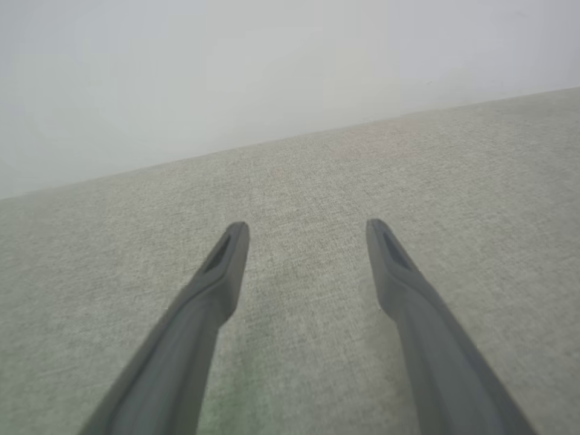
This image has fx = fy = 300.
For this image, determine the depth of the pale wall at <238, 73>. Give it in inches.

The depth is 16.6 in.

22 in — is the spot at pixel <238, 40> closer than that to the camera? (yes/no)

Yes.

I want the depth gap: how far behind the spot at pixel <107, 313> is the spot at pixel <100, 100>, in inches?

Depth difference is 10.3 in.

